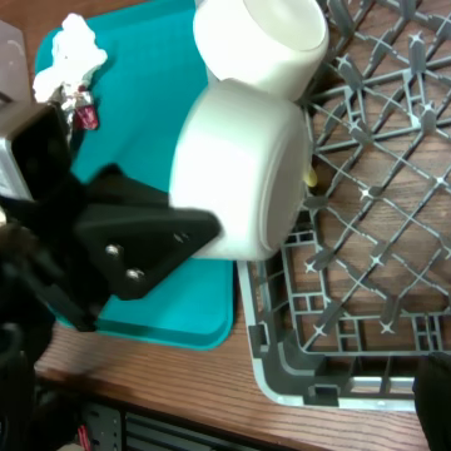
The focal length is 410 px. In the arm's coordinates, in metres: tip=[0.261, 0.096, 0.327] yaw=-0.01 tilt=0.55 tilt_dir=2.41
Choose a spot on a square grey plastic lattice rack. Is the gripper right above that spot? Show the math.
Square grey plastic lattice rack: pixel (401, 277)
Going straight down, the gripper lands at: (370, 237)
Error right in the picture ~ 0.029 m
Error up in the picture ~ -0.036 m
Picture right, in the arm's axes = (cos(yaw), sin(yaw)) = (cos(-0.01), sin(-0.01)) = (1.000, -0.010)
Picture up, in the arm's axes = (-sin(yaw), cos(yaw)) = (0.010, 1.000)
Move = error right * picture right + error up * picture up = 0.029 * (1.000, -0.010) + (-0.036) * (0.010, 1.000) = (0.029, -0.036) m
Target = tip + move = (0.261, 0.096) + (0.029, -0.036) = (0.290, 0.060) m
Length of the move = sqrt(0.029**2 + (-0.036)**2) = 0.046 m
Lined up (within 0.02 m)? 0.046 >= 0.02, so no
